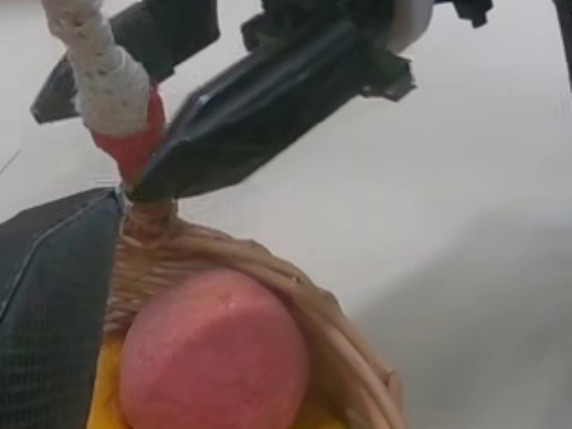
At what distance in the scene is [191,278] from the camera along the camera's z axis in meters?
0.248

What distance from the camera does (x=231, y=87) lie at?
0.654ft

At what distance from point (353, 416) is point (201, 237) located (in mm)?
73

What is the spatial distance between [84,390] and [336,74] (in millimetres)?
142

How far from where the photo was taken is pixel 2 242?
7.7 cm

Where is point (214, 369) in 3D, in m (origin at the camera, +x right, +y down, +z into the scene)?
(-0.022, 0.046, 0.226)

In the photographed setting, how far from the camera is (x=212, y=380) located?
22.5 cm

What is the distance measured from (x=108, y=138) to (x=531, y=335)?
0.234m

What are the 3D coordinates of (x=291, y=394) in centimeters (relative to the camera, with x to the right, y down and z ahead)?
(0.2, 5.5, 23.5)

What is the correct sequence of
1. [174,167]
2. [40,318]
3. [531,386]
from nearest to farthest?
[40,318] → [174,167] → [531,386]

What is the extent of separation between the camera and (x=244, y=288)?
24.0cm

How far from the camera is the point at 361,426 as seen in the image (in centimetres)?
22.6

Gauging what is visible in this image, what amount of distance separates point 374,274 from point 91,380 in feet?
0.958

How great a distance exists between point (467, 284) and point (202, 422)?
0.597 ft

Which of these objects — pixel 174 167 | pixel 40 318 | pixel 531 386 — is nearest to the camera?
pixel 40 318

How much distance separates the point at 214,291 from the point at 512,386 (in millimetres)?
157

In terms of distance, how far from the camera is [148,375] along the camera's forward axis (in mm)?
230

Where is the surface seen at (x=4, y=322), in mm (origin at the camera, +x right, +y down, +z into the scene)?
(-24, 9, 65)

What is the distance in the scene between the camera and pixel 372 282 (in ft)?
1.208

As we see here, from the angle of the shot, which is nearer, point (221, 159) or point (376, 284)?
point (221, 159)

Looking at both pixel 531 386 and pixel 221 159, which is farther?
pixel 531 386

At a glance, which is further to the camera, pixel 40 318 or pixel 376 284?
pixel 376 284

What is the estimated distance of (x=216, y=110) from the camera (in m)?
0.198
